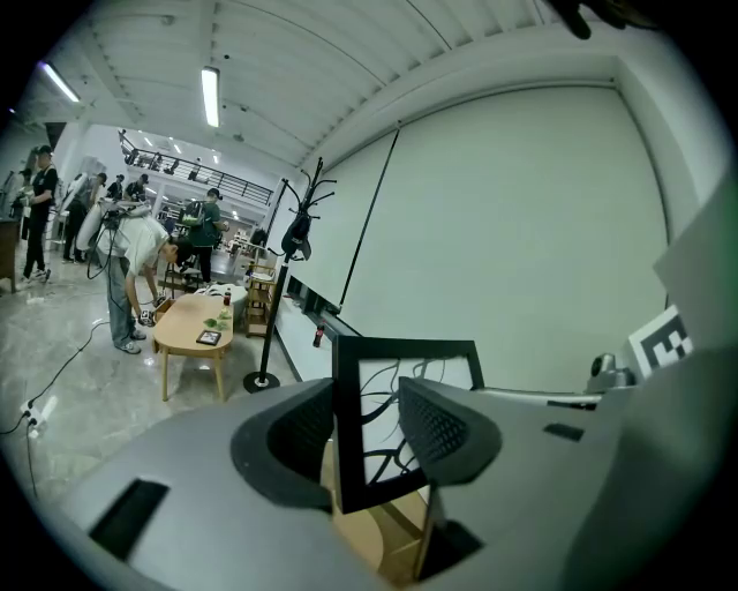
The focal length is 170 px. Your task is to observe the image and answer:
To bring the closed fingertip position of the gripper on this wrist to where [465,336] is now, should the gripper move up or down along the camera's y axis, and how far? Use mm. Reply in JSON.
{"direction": "down", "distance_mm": 130}

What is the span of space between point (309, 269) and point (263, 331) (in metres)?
0.941

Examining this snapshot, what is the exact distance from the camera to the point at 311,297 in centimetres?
211.8

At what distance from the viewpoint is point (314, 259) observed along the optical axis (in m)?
1.991

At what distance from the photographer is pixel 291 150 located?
2.469 m

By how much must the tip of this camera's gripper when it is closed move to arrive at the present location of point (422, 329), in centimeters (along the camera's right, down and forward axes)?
(26.3, 12.6, 74.1)

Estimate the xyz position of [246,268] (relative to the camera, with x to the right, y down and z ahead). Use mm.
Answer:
(-2720, -573, 3382)

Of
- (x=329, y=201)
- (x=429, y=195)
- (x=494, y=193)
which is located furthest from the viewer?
(x=329, y=201)

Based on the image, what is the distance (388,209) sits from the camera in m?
1.195

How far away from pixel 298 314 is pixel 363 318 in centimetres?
122.6

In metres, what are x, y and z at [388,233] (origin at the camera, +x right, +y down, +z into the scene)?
(0.130, -0.415, 1.154)

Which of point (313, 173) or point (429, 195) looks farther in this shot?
point (313, 173)

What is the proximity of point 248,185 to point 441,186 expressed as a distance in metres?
7.966

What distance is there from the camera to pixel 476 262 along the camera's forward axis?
70.2 cm

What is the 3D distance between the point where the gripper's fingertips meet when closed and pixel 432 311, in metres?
0.780

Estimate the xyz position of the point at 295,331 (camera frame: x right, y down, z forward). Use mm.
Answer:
(-713, 368, 1606)

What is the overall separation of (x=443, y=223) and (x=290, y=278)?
2540 mm

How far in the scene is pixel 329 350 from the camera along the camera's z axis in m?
1.421

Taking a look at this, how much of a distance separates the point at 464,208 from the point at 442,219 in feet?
0.429

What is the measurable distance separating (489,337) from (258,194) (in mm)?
8471

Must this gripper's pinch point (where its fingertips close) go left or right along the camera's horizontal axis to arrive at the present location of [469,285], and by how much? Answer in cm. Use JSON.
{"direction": "right", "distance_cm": 44.1}

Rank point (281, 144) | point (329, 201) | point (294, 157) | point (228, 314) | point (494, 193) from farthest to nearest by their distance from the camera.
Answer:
point (294, 157)
point (281, 144)
point (329, 201)
point (228, 314)
point (494, 193)

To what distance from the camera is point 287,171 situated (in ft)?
9.935

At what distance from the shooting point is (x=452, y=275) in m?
0.781

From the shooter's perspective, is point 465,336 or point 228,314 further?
point 228,314

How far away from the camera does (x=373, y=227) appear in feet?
4.218

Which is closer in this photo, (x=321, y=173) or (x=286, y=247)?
(x=286, y=247)
